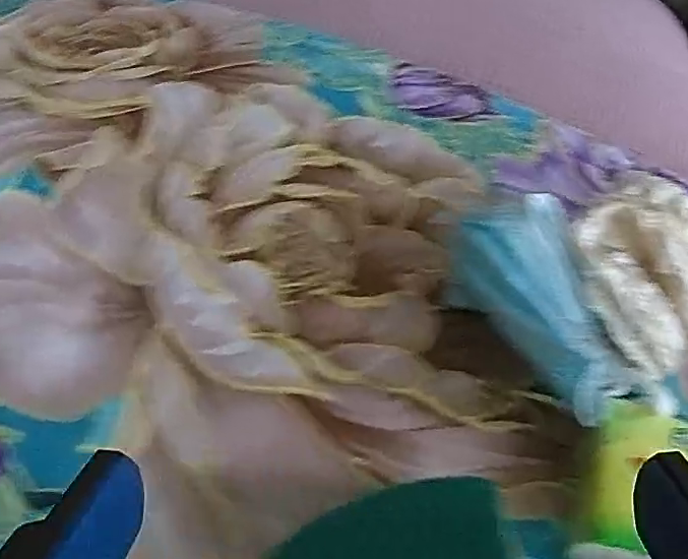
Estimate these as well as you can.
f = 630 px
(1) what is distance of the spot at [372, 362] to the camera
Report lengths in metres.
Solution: 0.239 metres
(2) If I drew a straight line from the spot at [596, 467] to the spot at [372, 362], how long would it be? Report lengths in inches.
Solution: 3.7 inches
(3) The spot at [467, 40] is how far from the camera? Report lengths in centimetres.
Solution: 46.2 centimetres
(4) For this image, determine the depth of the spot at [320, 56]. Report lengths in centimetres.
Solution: 39.4 centimetres
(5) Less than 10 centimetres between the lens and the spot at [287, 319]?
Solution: no
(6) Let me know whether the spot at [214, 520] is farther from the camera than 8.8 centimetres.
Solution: yes
